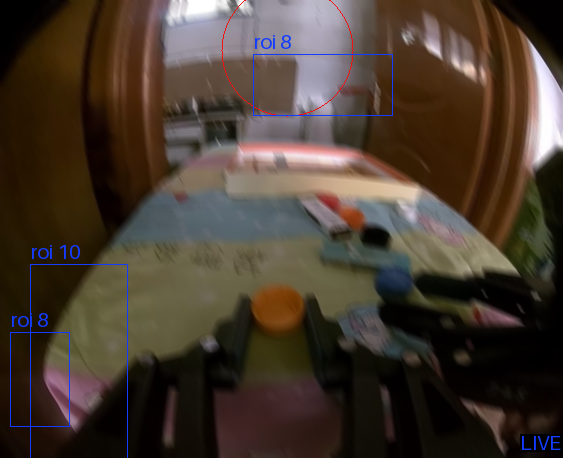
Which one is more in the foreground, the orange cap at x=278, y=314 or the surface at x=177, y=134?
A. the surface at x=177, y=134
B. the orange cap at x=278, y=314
B. the orange cap at x=278, y=314
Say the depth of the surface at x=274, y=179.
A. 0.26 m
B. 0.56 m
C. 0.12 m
A. 0.26 m
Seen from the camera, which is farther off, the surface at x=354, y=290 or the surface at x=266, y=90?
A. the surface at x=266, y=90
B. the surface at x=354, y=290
A. the surface at x=266, y=90
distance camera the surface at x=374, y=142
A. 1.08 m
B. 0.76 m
A. 1.08 m
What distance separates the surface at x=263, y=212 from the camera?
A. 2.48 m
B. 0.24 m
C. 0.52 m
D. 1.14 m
B. 0.24 m
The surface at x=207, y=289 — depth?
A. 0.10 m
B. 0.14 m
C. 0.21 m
B. 0.14 m
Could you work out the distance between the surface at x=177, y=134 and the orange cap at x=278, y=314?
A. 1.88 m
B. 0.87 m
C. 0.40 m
A. 1.88 m
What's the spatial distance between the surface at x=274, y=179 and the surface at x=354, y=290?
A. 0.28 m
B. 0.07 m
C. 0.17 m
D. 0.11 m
C. 0.17 m
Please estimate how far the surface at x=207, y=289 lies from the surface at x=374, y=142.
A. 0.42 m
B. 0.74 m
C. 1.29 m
C. 1.29 m
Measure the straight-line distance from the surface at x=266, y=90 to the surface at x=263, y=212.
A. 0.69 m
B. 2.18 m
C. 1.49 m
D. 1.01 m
B. 2.18 m
